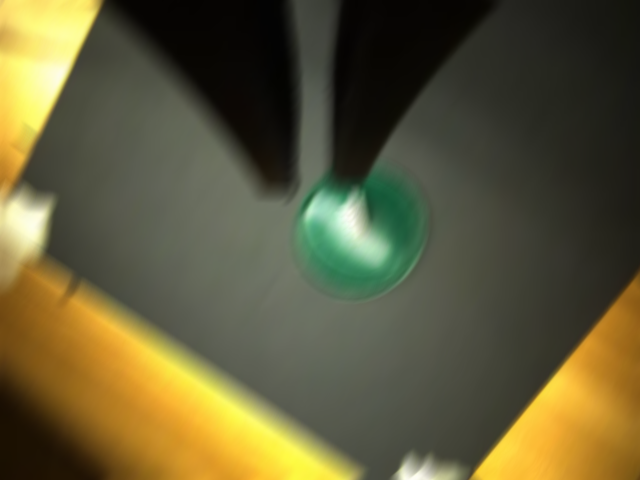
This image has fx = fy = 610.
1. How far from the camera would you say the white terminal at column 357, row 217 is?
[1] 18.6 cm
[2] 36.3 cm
[2]
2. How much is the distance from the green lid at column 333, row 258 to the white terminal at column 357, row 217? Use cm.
3.0 cm
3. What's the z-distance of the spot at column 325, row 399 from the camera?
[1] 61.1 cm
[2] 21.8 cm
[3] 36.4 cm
[3]
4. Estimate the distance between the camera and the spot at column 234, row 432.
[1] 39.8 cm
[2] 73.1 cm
[1]
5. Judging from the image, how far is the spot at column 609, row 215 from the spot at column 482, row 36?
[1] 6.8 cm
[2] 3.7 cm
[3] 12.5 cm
[3]
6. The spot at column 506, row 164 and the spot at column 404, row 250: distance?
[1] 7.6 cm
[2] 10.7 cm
[1]
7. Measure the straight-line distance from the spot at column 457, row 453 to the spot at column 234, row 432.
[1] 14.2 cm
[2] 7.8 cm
[1]
